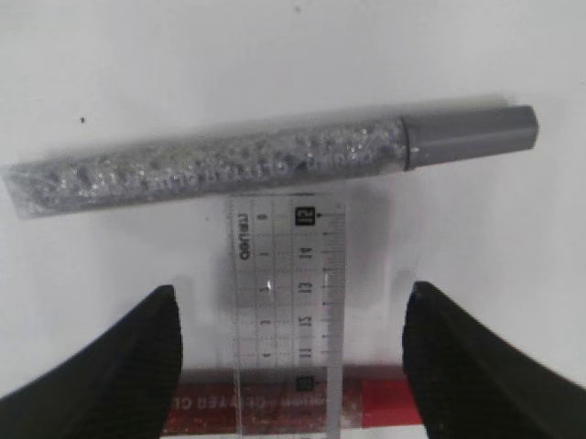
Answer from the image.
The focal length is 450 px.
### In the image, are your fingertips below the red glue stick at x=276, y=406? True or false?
false

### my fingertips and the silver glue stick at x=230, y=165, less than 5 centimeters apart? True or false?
true

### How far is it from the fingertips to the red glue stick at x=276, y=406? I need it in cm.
4

